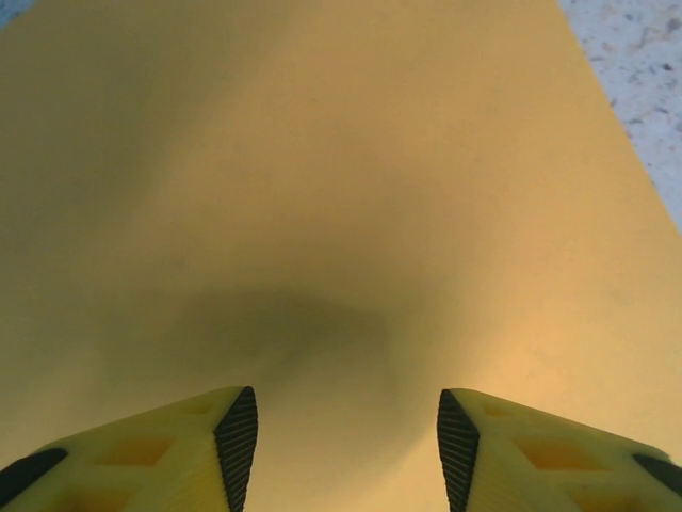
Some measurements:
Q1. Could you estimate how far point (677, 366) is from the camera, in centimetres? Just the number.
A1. 11.5

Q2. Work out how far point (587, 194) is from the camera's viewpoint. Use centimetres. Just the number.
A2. 10.5

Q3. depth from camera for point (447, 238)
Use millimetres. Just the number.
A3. 106

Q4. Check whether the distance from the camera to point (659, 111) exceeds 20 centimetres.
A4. no

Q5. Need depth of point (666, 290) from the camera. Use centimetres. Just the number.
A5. 11.1

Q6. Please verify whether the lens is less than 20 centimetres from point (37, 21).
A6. yes

